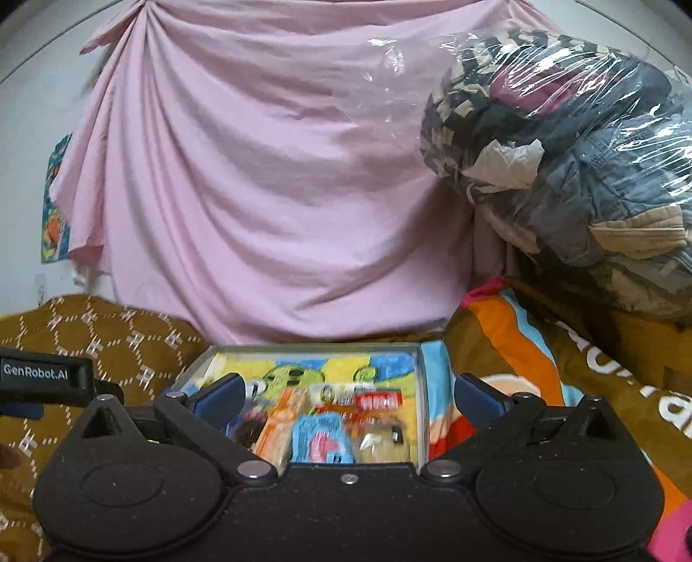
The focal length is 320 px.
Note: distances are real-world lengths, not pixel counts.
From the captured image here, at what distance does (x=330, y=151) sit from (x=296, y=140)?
0.237 feet

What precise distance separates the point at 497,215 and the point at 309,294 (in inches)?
13.28

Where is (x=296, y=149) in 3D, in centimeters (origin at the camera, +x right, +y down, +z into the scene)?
(-10.2, -28.0, 55.8)

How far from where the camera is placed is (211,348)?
51.7 centimetres

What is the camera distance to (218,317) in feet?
1.816

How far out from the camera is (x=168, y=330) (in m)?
0.495

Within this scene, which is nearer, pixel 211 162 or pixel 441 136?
pixel 441 136

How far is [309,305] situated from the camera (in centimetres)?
56.1

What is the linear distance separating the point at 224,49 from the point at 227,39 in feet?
0.083

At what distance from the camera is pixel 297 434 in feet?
1.078

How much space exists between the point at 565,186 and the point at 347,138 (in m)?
0.421

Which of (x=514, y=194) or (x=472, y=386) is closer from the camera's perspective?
(x=472, y=386)

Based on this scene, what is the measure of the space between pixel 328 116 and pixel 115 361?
0.595 meters

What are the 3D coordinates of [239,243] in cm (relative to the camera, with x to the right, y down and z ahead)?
(-20.5, -10.2, 57.1)

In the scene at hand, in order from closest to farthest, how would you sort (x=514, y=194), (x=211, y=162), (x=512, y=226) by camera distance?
1. (x=514, y=194)
2. (x=512, y=226)
3. (x=211, y=162)

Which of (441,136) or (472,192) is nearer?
(441,136)

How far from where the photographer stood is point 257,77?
21.45 inches

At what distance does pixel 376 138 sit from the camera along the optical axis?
57.4 cm

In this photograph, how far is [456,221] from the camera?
1.930ft

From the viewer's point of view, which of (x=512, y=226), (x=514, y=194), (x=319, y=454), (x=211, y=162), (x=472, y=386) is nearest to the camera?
(x=472, y=386)

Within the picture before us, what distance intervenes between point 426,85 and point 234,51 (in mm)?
427

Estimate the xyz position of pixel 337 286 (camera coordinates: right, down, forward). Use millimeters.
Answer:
(-22, -19, 557)

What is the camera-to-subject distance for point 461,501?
1.84 inches
